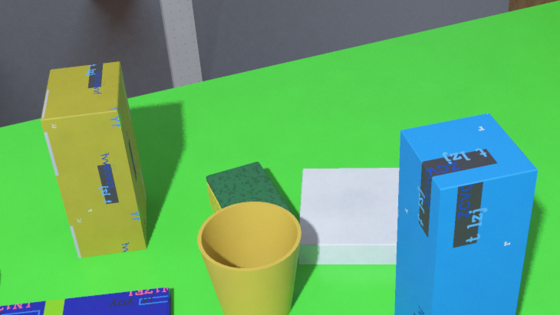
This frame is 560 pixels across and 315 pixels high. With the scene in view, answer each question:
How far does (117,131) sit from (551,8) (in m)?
0.696

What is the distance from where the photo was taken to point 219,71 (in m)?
2.555

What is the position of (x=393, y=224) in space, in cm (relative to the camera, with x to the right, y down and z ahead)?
(10.5, 6.1, 75.9)

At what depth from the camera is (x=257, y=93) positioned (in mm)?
1007

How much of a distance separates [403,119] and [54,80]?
0.399 metres

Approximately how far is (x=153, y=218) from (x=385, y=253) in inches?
9.36

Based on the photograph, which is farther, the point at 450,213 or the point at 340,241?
the point at 340,241

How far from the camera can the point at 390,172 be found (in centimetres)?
82.2

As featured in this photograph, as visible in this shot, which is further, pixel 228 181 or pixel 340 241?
pixel 228 181

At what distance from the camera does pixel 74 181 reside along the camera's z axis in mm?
730

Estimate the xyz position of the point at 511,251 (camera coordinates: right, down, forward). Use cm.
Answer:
(16.0, 6.5, 57.4)

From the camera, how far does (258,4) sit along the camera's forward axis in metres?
2.925

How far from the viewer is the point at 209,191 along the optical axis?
820 mm

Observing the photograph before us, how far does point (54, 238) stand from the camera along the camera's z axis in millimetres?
809

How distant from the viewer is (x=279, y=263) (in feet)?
2.106

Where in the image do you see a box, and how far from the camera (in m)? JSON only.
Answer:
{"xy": [96, 158], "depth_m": 0.719}

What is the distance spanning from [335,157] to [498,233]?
1.134 feet
